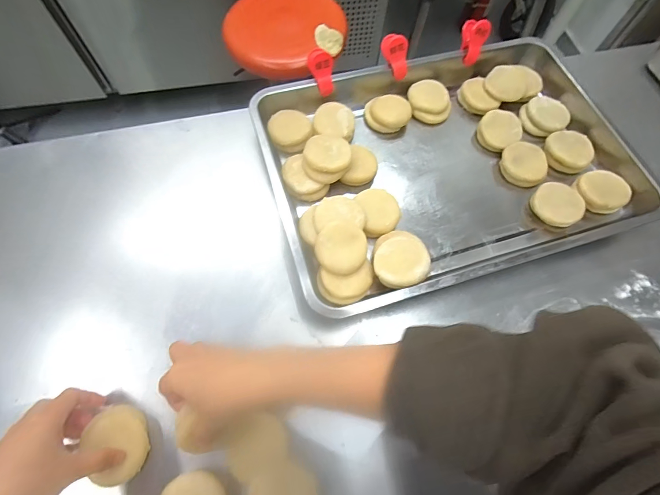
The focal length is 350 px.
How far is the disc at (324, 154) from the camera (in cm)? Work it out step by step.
Edges: (302, 154), (351, 154)
True size ≈ 6.5 cm
Size in pixels = 351 - 302 = 49 px
Distance = focal length · true size / size in pixels = 350 · 6.5 / 49 = 46.4 cm
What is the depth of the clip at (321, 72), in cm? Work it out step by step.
Edges: (321, 49), (321, 95)
True size ≈ 6.7 cm
Size in pixels = 95 - 49 = 46 px
Distance = focal length · true size / size in pixels = 350 · 6.7 / 46 = 51.0 cm
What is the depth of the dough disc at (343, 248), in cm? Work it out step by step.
Edges: (340, 221), (340, 276)
True size ≈ 6.6 cm
Size in pixels = 276 - 221 = 55 px
Distance = focal length · true size / size in pixels = 350 · 6.6 / 55 = 42.0 cm
